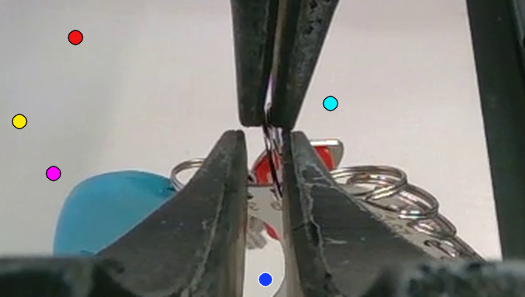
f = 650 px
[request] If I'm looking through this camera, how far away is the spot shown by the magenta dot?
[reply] Approximately 352 mm.
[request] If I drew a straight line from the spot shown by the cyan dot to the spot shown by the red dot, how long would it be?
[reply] Approximately 169 mm.
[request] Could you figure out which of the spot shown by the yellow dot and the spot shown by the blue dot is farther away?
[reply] The spot shown by the yellow dot.
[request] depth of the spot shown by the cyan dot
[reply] Approximately 375 mm.
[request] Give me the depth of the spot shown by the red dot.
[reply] Approximately 408 mm.
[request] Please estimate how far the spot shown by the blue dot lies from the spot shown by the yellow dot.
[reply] Approximately 169 mm.
